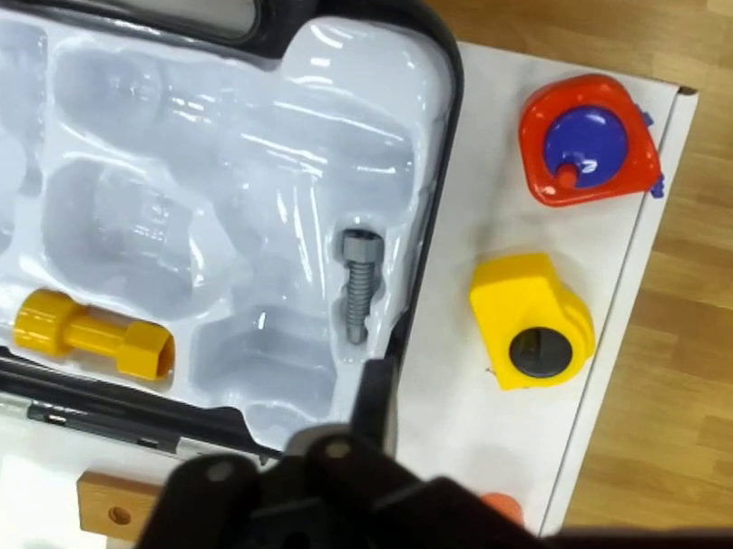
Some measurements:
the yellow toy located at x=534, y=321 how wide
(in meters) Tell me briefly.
It's about 0.051 m across.
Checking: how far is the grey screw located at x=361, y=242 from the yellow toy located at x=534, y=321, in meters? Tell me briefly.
The distance is about 0.089 m.
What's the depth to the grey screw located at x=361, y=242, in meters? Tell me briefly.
Estimated at 0.284 m.
